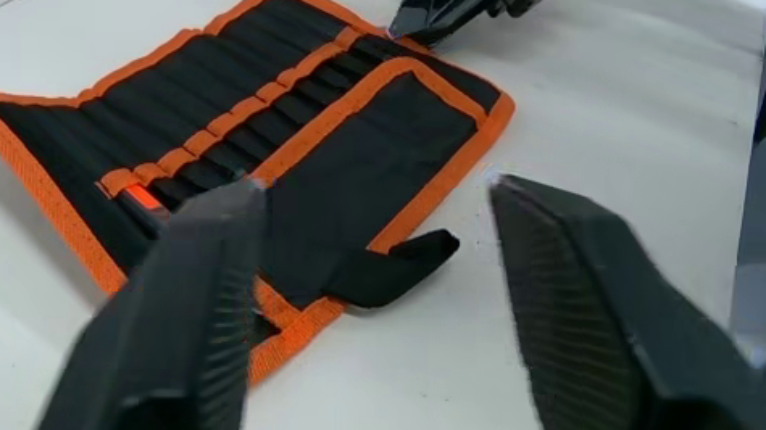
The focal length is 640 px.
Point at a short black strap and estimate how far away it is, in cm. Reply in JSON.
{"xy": [368, 281], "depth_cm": 23.0}
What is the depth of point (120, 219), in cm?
23.8
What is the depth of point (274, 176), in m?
0.26
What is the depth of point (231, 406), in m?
0.07
